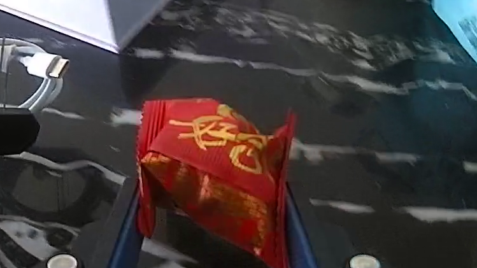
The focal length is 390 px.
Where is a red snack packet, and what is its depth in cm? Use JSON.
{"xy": [204, 162], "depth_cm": 9.8}
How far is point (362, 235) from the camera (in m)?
0.154
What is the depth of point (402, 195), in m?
0.166
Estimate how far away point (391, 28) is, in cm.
24.8
